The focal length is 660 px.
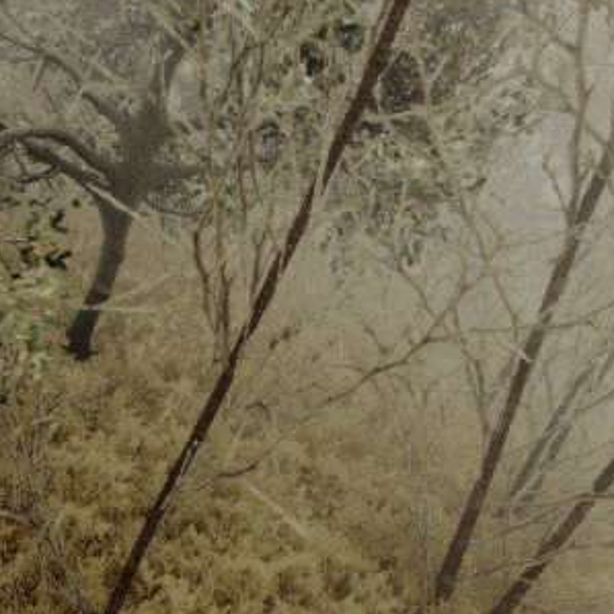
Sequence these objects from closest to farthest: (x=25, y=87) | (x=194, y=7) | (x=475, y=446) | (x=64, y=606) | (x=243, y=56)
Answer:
1. (x=243, y=56)
2. (x=64, y=606)
3. (x=194, y=7)
4. (x=25, y=87)
5. (x=475, y=446)

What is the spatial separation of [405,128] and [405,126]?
624mm

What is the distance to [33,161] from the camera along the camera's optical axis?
8091 mm

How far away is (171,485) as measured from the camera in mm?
3586

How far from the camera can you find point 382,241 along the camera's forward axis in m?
4.69

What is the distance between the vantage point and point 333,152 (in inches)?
124

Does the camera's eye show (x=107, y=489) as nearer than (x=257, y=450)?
Yes

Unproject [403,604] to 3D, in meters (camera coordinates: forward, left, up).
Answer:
(6.36, -0.93, -2.93)

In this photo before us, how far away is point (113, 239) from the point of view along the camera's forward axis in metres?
7.97

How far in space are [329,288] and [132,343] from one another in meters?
7.93

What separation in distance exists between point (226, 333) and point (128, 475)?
3.22m

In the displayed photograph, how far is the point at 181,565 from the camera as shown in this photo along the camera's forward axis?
18.2ft

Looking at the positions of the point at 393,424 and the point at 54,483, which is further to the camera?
the point at 393,424

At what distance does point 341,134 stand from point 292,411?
5959 mm

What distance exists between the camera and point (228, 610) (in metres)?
5.52

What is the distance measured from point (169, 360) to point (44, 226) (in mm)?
3754

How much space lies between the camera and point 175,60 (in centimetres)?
743

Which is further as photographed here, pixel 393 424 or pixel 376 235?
pixel 393 424

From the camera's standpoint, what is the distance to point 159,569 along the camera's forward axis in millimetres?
5479

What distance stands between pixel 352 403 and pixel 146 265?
4.56 m

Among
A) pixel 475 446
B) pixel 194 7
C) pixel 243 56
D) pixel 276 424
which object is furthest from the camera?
pixel 475 446

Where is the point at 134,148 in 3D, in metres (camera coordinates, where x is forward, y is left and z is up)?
(7.77, 2.06, 1.85)

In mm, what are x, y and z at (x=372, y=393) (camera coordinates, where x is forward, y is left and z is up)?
(11169, -1080, -1486)
